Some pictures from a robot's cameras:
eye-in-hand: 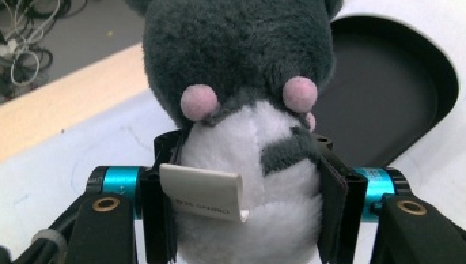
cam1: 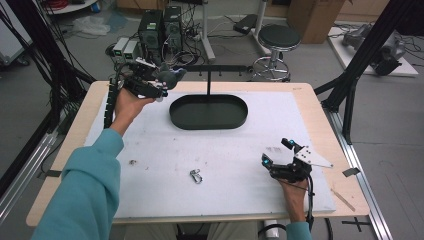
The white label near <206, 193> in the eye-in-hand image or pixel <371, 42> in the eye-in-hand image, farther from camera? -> pixel <371, 42> in the eye-in-hand image
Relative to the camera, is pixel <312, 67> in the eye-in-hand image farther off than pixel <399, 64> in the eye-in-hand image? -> nope
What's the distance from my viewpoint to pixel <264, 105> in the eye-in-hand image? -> ~7.0 cm
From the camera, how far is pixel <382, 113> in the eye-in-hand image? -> ~32.4 cm
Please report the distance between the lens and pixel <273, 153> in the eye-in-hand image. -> ~6.4 cm
